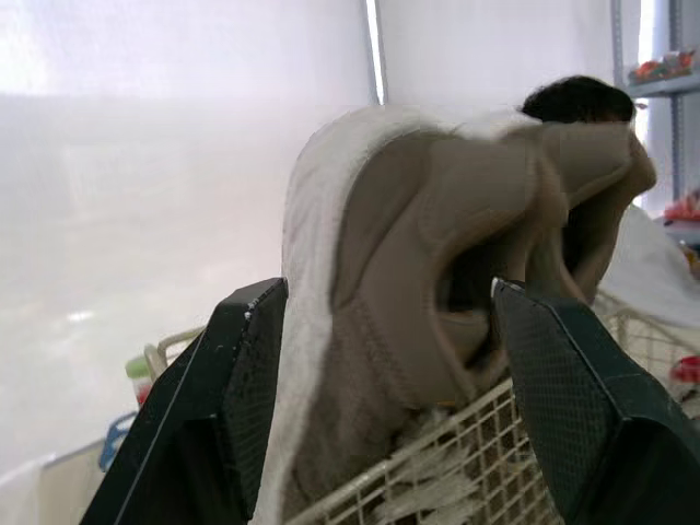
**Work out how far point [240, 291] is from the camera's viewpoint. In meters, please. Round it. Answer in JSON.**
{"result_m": 0.09}

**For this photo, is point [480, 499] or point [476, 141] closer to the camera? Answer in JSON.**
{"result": "point [476, 141]"}

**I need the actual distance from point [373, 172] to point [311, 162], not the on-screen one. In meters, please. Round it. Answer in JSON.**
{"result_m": 0.05}

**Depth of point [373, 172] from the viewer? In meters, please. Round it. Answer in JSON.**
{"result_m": 0.17}

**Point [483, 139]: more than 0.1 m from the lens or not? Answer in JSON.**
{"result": true}

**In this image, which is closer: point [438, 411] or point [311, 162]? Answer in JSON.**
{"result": "point [438, 411]"}

